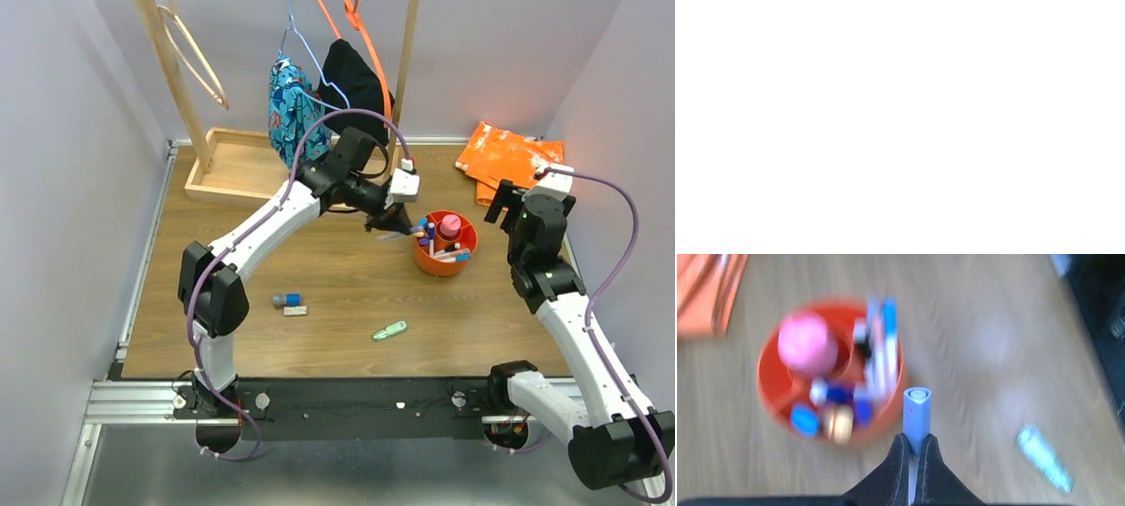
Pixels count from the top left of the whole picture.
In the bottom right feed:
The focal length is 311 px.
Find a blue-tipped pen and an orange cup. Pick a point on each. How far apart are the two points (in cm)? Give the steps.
Blue-tipped pen: at (918, 408), depth ≈ 12.9 cm
Orange cup: at (768, 397), depth ≈ 31.5 cm
Gap in the image plane ≈ 16.2 cm
Depth gap = 31.5 − 12.9 = 18.6 cm
Distance = √(gap in the image plane² + depth gap²) = √(16.2² + 18.6²) = 24.7 cm
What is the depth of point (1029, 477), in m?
0.37
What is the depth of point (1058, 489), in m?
0.36
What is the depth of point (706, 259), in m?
0.43
